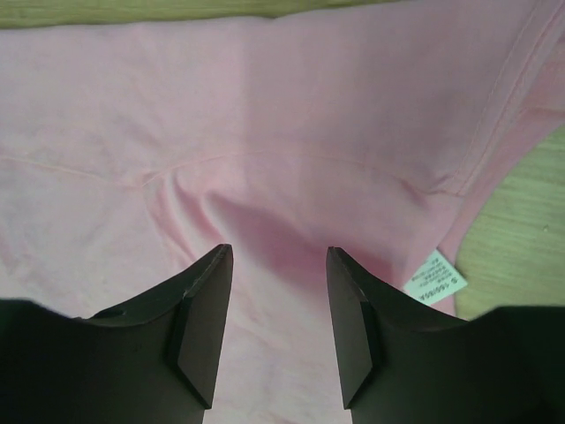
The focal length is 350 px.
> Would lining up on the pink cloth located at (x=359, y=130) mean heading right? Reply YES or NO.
YES
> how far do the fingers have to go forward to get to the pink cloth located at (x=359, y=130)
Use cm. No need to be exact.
approx. 7 cm
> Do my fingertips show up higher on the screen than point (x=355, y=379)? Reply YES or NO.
YES
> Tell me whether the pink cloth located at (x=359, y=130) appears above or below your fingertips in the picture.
above
